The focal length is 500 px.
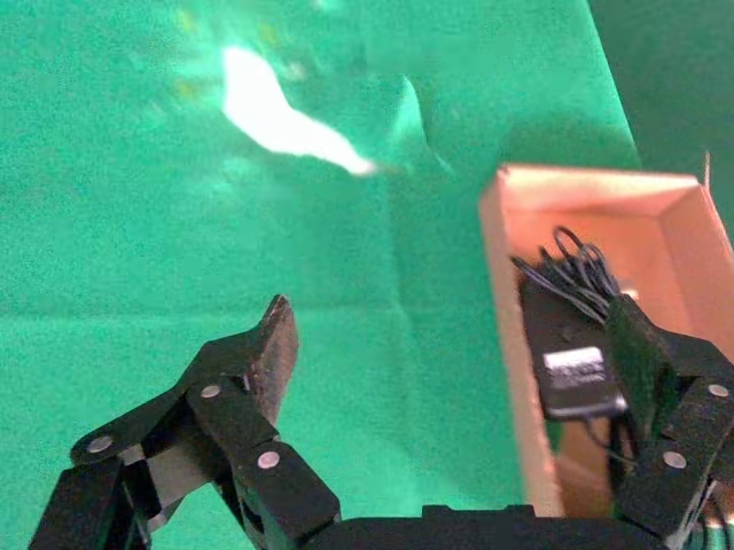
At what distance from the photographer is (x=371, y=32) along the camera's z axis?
46.1cm

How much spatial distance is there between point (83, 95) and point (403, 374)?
0.997 ft

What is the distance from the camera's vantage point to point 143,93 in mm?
391

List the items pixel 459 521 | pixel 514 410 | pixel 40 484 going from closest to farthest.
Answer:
pixel 459 521 → pixel 40 484 → pixel 514 410

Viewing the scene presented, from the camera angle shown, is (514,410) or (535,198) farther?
(535,198)

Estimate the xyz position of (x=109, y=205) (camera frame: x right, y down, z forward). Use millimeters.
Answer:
(-170, -46, 349)

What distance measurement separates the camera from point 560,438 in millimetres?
329

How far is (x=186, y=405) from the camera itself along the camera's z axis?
10.7 cm

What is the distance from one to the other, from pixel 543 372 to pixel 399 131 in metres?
0.220

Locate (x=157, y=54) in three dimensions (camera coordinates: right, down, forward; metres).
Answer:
(-0.162, -0.172, 0.407)

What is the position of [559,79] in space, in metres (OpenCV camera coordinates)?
(0.193, -0.196, 0.485)

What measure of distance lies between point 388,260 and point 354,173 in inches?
3.10

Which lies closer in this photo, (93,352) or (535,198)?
(93,352)

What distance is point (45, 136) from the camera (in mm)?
362

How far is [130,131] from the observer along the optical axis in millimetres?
376

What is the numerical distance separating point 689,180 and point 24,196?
1.581 feet

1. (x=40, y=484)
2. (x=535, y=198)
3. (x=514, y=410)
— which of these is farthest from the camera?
(x=535, y=198)

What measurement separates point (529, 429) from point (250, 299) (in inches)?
7.70

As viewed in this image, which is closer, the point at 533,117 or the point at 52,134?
the point at 52,134

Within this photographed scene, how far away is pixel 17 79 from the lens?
0.376m

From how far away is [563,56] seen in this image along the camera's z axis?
19.72 inches

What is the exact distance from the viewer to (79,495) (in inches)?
3.27

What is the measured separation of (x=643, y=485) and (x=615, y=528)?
11mm
